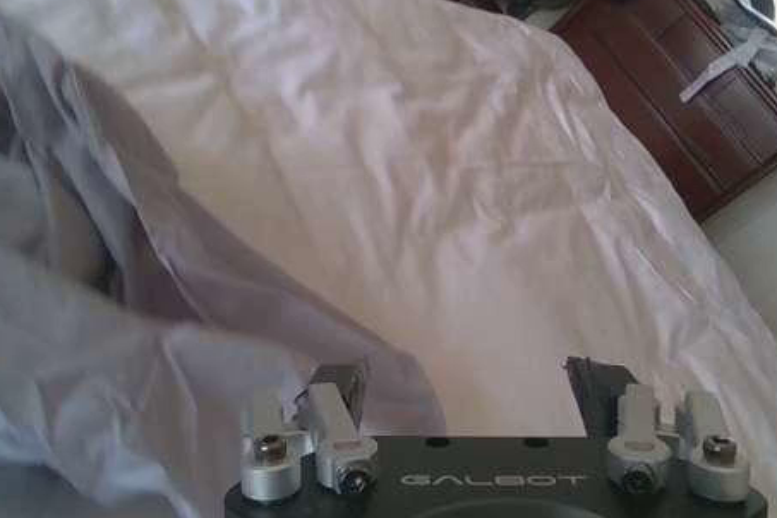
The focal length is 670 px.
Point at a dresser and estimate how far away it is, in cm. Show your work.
Location: (645, 47)
Opposite edges: (619, 4), (755, 181)
Size in the image = √((755 - 619)² + (181 - 4)²) = 223 px
Actual size ≈ 100.4 cm
Distance from the camera = focal length · actual size / size in the image = 670 · 100.4 / 223 = 301.7 cm
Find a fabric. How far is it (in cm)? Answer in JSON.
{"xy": [398, 146], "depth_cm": 77.8}
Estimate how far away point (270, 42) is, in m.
0.739
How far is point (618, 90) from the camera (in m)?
3.113
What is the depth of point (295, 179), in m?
0.633
